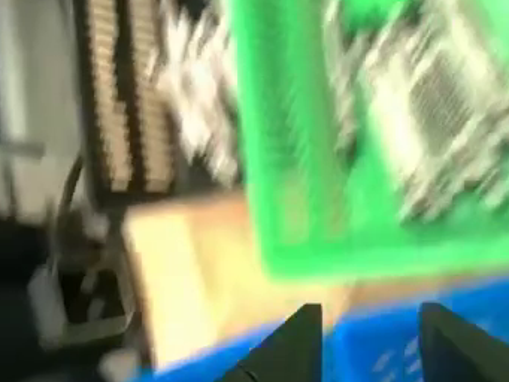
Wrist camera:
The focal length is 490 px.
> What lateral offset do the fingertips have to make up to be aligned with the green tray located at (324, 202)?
left by 1.2 cm
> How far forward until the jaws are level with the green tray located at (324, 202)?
10.2 cm
